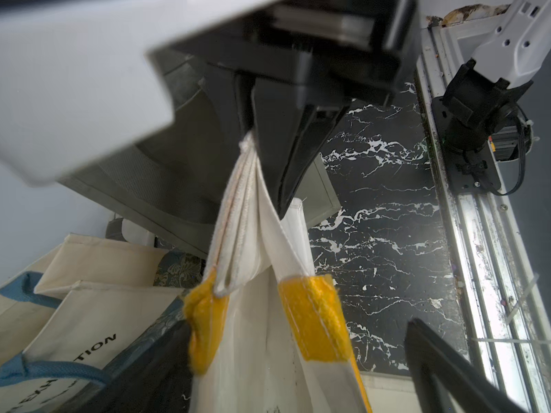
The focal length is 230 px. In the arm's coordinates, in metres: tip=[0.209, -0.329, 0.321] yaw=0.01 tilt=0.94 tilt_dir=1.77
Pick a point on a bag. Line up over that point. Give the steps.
Bag: at (50, 341)
Spot straight below the gripper: (307, 331)
Gap right in the picture ≈ -0.281 m
Gap up in the picture ≈ -0.014 m
Picture right, in the arm's axes = (cos(yaw), sin(yaw)) = (cos(0.01), sin(0.01)) = (1.000, 0.010)
Picture up, in the arm's axes = (-sin(yaw), cos(yaw)) = (-0.010, 1.000)
Move = gap right × picture right + gap up × picture up = -0.281 × (1.000, 0.010) + (-0.014) × (-0.010, 1.000) = (-0.281, -0.017) m
New position = tip + move = (0.209, -0.329) + (-0.281, -0.017) = (-0.072, -0.346) m
Distance to move = √((-0.281)² + (-0.017)²) = 0.282 m
Lined up already (within 0.02 m)? 0.282 ≥ 0.02, so no
